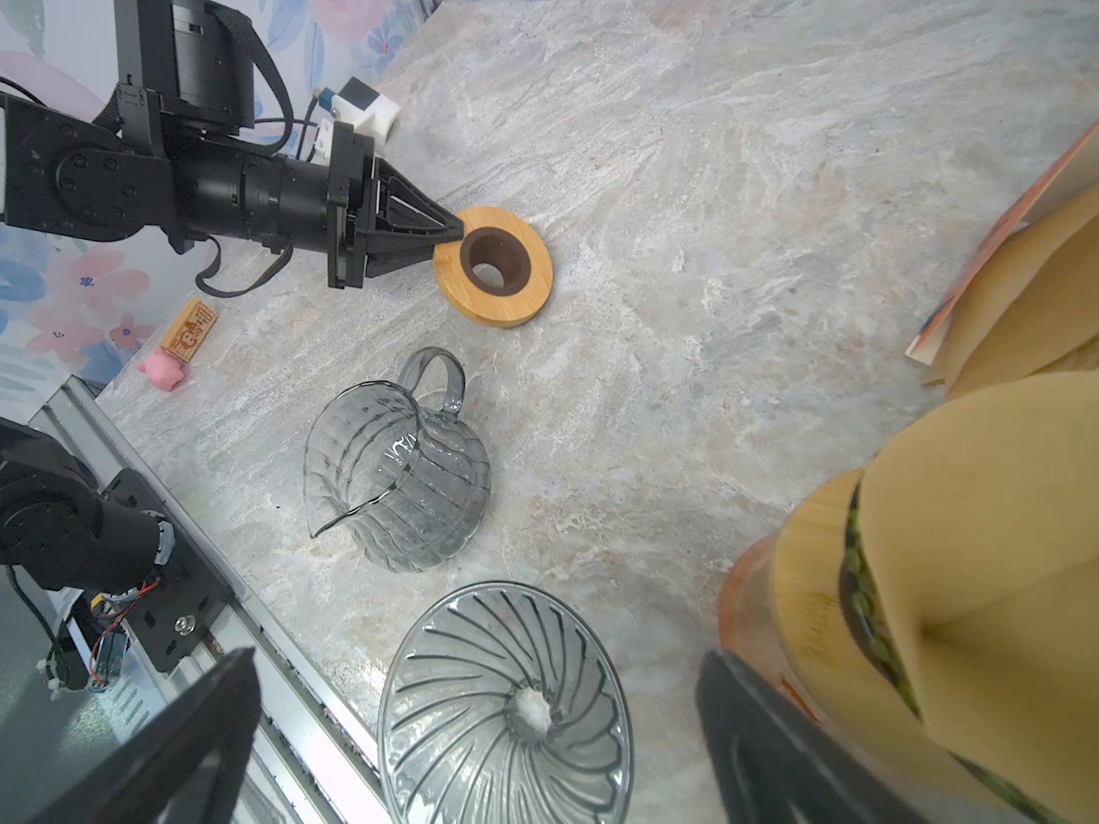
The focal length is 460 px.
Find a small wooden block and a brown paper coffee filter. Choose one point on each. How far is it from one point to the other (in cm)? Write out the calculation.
Small wooden block: at (196, 318), depth ≈ 51.0 cm
Brown paper coffee filter: at (1016, 499), depth ≈ 12.8 cm
Gap across the image ≈ 47.6 cm
Depth gap = 51.0 − 12.8 = 38.2 cm
Straight-line distance = √(gap across the image² + depth gap²) = √(47.6² + 38.2²) = 61.0 cm
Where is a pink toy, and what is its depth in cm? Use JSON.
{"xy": [165, 370], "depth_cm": 48.7}
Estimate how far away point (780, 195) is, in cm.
36.4
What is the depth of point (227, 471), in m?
0.421
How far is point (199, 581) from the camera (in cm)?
36.6
